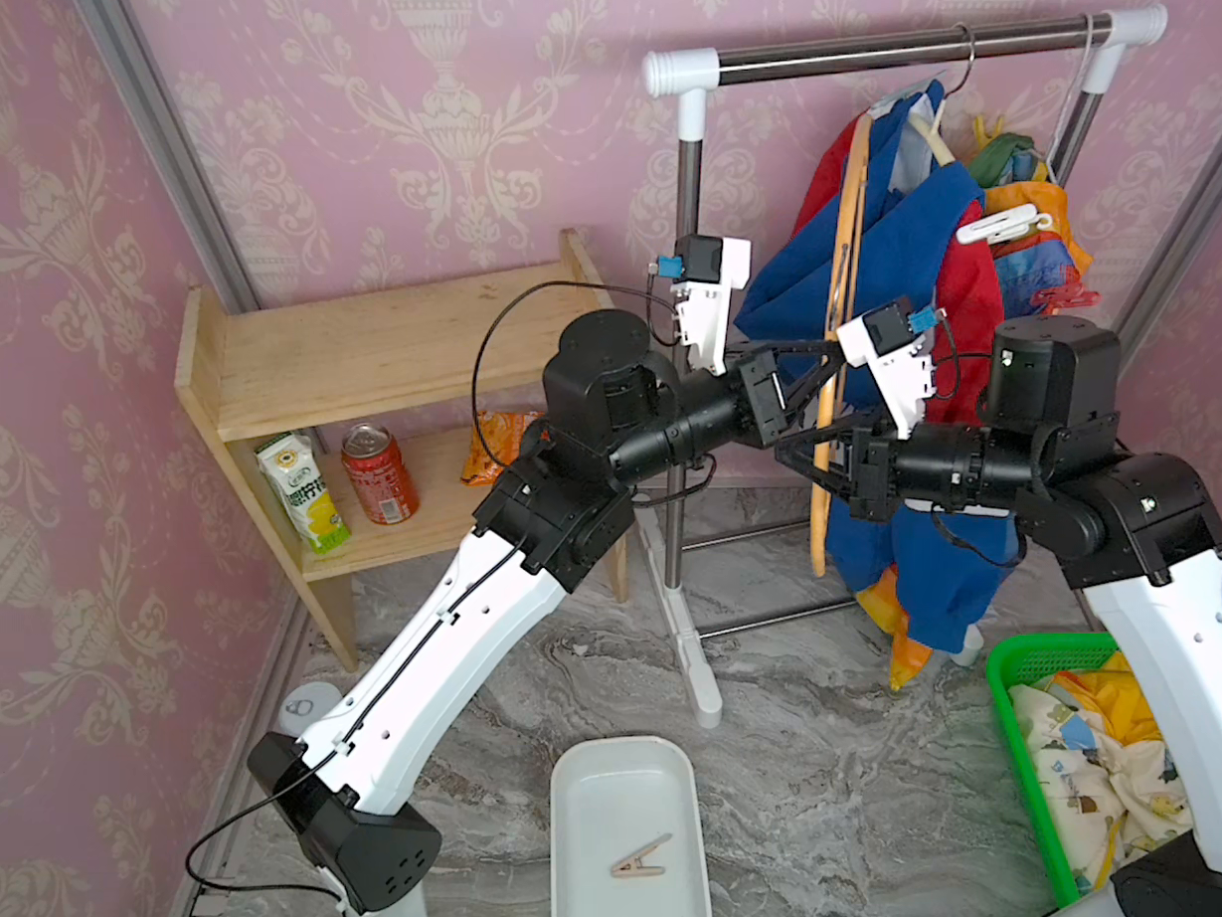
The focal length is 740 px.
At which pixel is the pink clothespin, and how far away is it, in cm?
(630, 865), 83.6 cm
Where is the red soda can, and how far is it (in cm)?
(378, 469), 81.9 cm
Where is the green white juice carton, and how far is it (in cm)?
(291, 461), 77.2 cm
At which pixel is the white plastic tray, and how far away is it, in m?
(630, 850), 0.852 m
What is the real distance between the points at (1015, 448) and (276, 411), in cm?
62.7
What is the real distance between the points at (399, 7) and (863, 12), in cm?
47.2
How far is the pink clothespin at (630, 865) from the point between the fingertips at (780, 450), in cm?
51.3
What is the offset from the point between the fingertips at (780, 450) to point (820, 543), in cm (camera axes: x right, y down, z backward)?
4.0, 7.5, -3.0
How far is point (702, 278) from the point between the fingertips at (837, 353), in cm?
12.6
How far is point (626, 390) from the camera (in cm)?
44.5
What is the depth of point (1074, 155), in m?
0.677
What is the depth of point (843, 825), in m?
0.878
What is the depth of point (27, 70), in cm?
65.8
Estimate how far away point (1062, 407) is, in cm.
44.3
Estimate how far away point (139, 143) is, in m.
0.810
